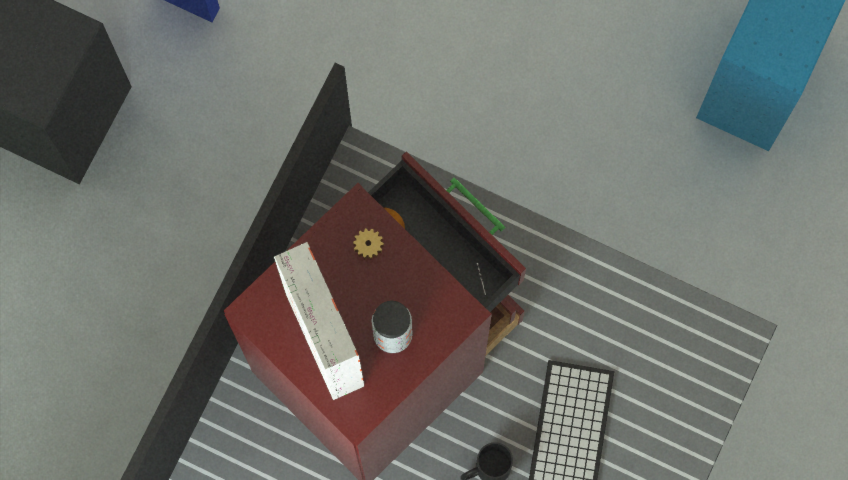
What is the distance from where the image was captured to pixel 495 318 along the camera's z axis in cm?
412.6

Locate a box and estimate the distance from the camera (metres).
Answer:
(320,320), 3.342 metres

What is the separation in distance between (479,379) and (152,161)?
122.0 cm

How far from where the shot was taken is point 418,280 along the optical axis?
366.5 centimetres

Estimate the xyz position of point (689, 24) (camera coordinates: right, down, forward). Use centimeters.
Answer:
(63.0, -51.1, 516.0)

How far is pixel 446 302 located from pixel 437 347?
78mm

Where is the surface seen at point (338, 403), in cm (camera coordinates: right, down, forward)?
(-14.2, 27.2, 361.9)

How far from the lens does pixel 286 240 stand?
4249mm

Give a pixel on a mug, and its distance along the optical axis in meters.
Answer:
[491, 463], 4.192 meters

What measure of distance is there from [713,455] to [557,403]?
317mm

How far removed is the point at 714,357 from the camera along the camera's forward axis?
4.24 metres

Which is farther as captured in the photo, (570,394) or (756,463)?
(756,463)

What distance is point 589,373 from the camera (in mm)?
4221

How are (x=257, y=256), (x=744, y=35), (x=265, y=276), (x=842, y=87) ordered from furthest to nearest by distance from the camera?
(x=842, y=87), (x=744, y=35), (x=257, y=256), (x=265, y=276)

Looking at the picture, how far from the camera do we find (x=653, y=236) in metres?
5.04

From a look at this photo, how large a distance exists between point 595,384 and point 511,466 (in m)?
0.25

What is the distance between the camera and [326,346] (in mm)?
3333

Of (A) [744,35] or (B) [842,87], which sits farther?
(B) [842,87]

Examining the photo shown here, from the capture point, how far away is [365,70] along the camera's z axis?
513.6cm
